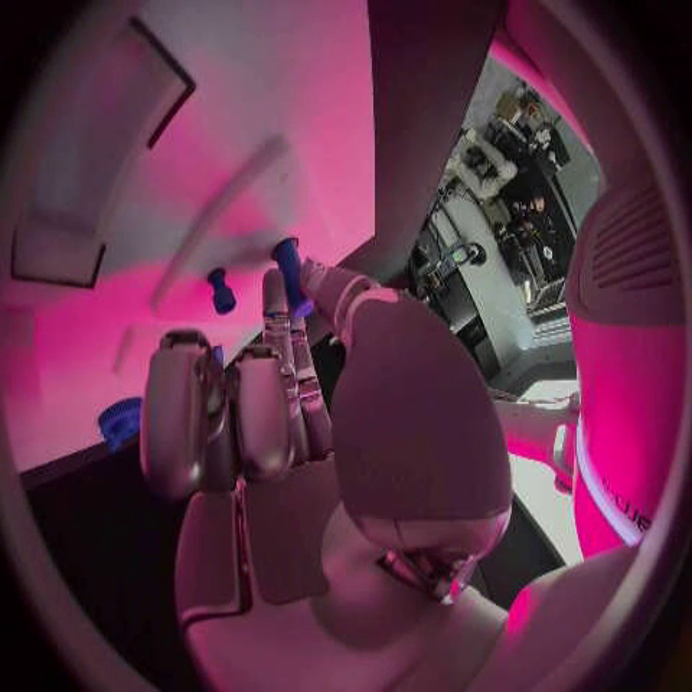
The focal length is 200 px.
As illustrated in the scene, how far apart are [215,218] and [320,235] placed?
0.09m

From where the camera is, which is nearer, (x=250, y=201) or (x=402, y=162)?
(x=250, y=201)

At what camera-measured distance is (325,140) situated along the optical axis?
8.0cm

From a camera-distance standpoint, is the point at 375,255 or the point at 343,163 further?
the point at 375,255

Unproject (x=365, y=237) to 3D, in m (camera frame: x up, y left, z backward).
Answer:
(0.101, -0.029, -0.211)

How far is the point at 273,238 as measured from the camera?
116 mm

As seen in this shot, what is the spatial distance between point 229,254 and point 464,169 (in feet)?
7.96

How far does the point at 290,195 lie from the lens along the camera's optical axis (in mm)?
99

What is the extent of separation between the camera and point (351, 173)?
113 millimetres

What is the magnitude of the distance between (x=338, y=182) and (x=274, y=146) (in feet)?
0.18

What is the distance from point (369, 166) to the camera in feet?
0.38

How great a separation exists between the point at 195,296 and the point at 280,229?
0.07 meters

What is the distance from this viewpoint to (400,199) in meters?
0.18

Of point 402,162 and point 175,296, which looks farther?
point 402,162

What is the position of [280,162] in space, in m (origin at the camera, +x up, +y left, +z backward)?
(0.072, 0.030, -0.077)

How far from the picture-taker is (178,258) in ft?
0.25

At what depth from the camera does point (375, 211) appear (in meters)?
0.18

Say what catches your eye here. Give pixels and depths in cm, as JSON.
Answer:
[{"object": "small blue peg", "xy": [287, 268], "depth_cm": 12.0}]
